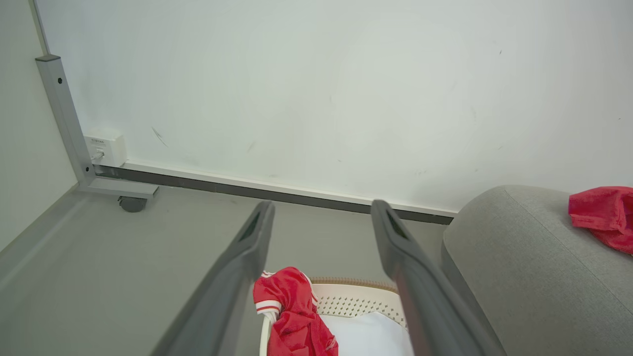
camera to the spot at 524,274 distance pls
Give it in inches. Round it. 18 inches.
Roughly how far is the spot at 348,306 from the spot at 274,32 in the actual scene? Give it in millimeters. 656 millimeters.
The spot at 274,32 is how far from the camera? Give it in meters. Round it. 0.57 meters.
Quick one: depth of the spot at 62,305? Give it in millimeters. 452 millimeters.
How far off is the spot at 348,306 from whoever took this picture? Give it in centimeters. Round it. 51 centimeters.
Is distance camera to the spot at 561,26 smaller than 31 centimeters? No.
